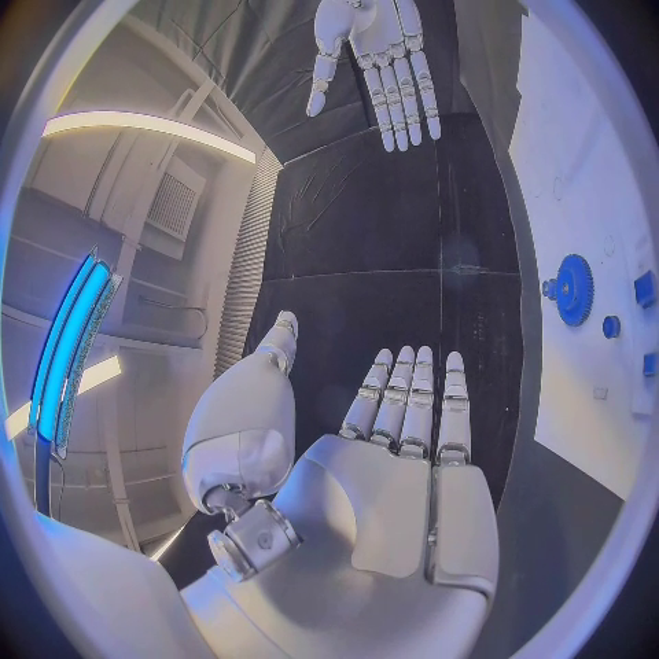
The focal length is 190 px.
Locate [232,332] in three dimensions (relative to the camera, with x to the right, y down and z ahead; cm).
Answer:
(-71.8, 0.8, 123.0)

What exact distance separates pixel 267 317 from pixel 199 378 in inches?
38.53

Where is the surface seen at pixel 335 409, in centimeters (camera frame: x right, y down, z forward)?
(1.1, 25.8, 74.5)

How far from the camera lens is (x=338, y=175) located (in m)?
0.948

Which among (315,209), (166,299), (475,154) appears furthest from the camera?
(166,299)

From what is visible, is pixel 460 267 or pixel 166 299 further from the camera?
pixel 166 299

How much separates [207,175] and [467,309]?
2.496 meters

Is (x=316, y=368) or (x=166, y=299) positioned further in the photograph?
(x=166, y=299)

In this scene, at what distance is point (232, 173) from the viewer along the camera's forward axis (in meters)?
1.648

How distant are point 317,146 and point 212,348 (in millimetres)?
1501

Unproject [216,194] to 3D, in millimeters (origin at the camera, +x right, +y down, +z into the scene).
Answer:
(-1269, -1194, 1599)

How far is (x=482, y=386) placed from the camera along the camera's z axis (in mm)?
516

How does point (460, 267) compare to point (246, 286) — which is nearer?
point (460, 267)

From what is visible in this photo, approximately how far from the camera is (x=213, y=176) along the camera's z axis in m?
1.596

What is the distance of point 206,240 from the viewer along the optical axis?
1515 millimetres

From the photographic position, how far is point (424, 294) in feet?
2.128

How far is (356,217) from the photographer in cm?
84.3

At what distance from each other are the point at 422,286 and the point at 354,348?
1.075 ft

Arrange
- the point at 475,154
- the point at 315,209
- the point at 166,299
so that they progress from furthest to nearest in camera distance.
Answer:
the point at 166,299, the point at 315,209, the point at 475,154

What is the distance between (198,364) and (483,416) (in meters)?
1.973

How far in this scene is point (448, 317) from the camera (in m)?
0.604

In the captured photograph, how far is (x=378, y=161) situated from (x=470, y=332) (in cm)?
82.0

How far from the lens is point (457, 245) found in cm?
60.7
